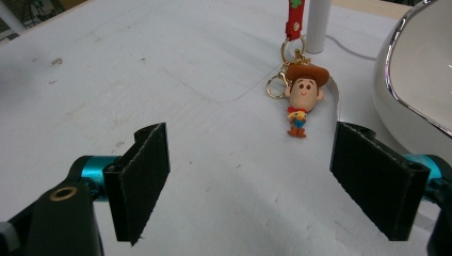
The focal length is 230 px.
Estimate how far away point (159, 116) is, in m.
0.250
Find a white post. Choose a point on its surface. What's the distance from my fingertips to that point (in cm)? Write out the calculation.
Where the fingertips would meet: pixel (244, 141), depth ≈ 11.2 cm
White post: pixel (318, 41), depth ≈ 24.7 cm
Ahead = object depth − fingertip depth = 24.7 − 11.2 = 13.5 cm
Right of the fingertips ≈ 9.0 cm
Down from the fingertips ≈ -9.9 cm
Total distance = √(ahead² + right² + down²) = √(13.5² + 9.0² + (-9.9)²) = 19.0 cm
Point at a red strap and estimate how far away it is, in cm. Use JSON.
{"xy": [292, 32], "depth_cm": 21.4}
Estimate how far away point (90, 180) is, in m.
0.073
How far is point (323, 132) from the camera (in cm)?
20.7
